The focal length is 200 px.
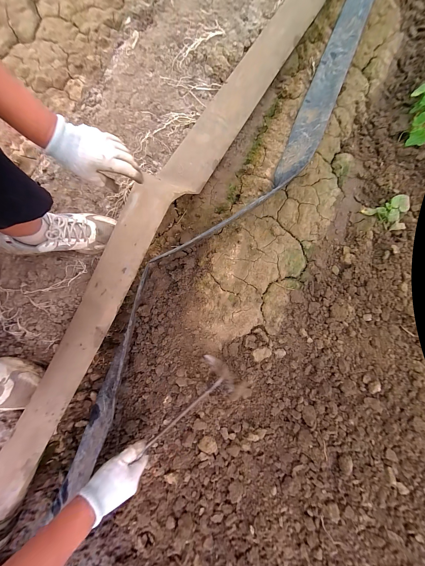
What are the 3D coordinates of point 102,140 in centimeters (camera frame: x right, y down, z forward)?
(-19.1, -24.8, 35.4)

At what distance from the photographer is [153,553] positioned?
0.47 meters

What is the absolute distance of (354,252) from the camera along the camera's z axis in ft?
2.00

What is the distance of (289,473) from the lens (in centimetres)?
50.3

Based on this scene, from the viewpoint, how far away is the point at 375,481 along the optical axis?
0.48 metres

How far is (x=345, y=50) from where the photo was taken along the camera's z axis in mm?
721

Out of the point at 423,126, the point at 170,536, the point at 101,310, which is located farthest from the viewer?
the point at 423,126

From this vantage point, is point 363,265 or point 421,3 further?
point 421,3

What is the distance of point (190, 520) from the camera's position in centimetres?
46.8

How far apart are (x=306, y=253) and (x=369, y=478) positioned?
22.78 inches

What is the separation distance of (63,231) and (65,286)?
139 mm

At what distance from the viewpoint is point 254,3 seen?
705 millimetres

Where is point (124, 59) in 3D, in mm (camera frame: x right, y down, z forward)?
(-269, -681, 622)

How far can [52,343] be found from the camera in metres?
0.48

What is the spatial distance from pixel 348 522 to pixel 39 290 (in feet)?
2.97

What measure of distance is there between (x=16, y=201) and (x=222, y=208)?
1.455ft

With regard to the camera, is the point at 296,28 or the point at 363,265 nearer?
the point at 363,265

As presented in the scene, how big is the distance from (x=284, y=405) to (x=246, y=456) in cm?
16.0

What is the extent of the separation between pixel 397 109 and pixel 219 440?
1.22 m

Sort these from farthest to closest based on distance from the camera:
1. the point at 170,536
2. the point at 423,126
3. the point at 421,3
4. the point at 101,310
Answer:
the point at 421,3, the point at 423,126, the point at 170,536, the point at 101,310

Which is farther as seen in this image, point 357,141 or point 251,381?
point 357,141

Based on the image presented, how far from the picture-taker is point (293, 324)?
1.870 feet

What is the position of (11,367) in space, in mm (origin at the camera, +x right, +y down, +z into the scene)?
(-438, 184, 445)
